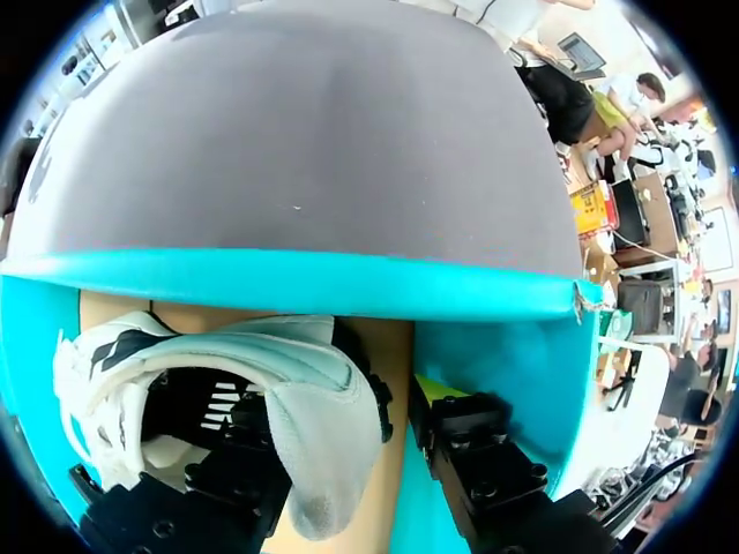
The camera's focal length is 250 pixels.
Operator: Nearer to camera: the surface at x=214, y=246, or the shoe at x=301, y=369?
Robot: The shoe at x=301, y=369, by the look of it.
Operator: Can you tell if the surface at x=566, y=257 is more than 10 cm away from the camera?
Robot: Yes.
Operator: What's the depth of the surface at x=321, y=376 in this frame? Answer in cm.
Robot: 7.8 cm from the camera.
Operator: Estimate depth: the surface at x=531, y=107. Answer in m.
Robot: 0.244 m from the camera.
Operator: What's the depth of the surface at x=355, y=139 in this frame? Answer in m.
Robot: That's 0.187 m.
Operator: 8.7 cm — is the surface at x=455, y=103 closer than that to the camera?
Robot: No.
